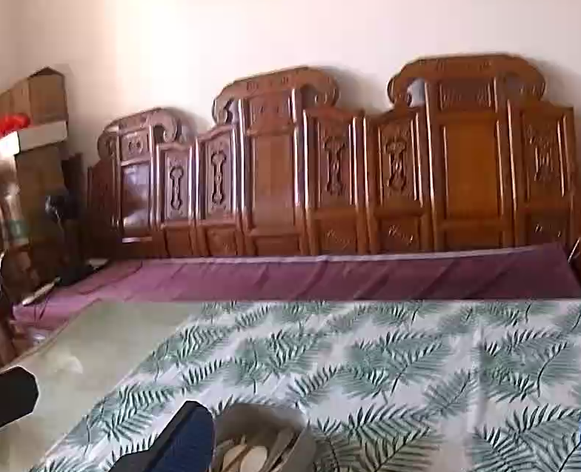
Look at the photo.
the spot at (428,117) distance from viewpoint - 142cm
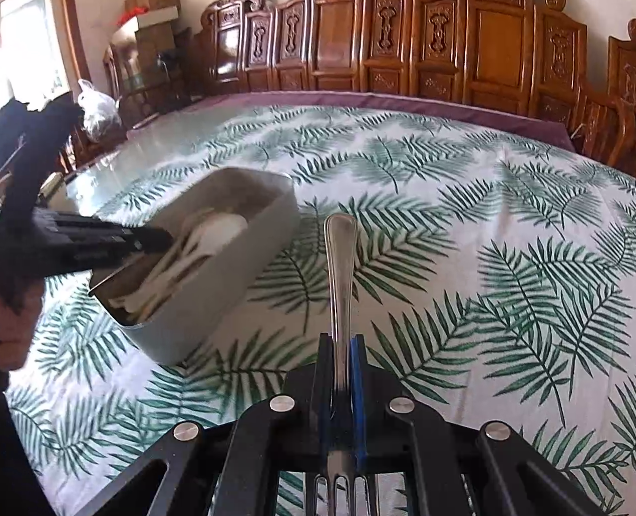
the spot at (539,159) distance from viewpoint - 39cm
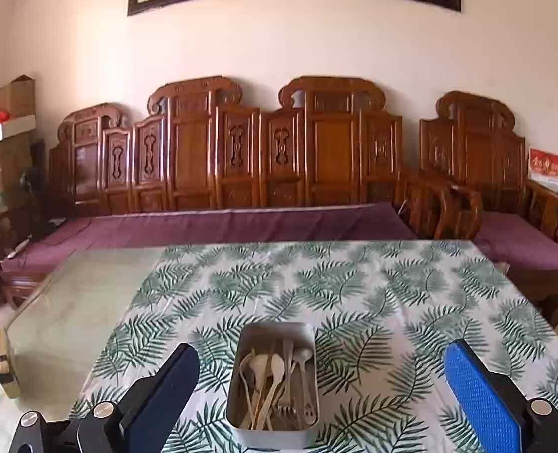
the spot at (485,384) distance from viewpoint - 7cm
